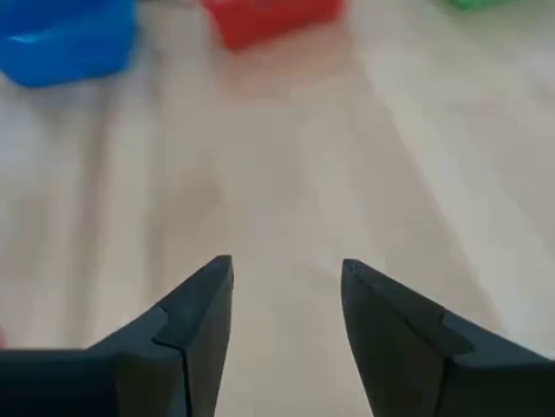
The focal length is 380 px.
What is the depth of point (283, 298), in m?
0.231
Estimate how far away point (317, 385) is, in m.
0.201
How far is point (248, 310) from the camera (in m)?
0.231
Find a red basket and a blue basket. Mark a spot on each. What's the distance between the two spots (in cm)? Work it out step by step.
Red basket: pixel (256, 15), depth ≈ 35.8 cm
Blue basket: pixel (54, 37), depth ≈ 35.8 cm
Gap in the image plane ≈ 19.2 cm
Depth gap = 35.8 - 35.8 = 0.0 cm
Total distance = sqrt(gap in the image plane^2 + depth gap^2) = sqrt(19.2^2 + 0.0^2) = 19.2 cm
